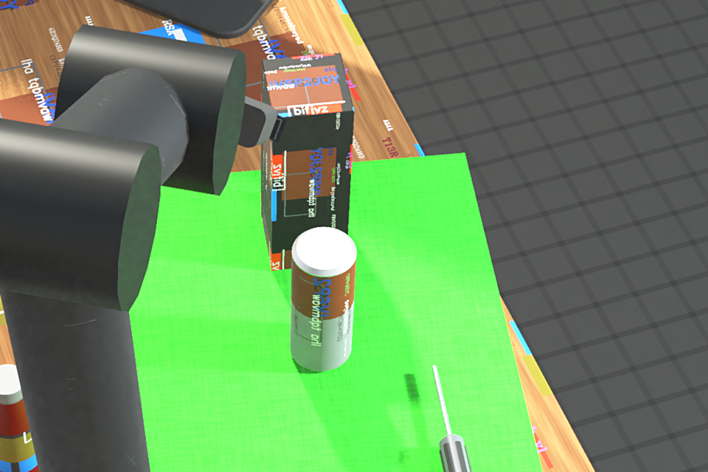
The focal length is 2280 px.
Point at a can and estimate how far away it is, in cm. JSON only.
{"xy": [322, 298], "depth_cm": 186.7}
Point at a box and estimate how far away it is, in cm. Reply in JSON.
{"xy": [305, 151], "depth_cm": 190.7}
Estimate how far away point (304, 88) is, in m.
1.895
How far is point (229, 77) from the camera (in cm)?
142.7
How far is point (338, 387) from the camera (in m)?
1.935
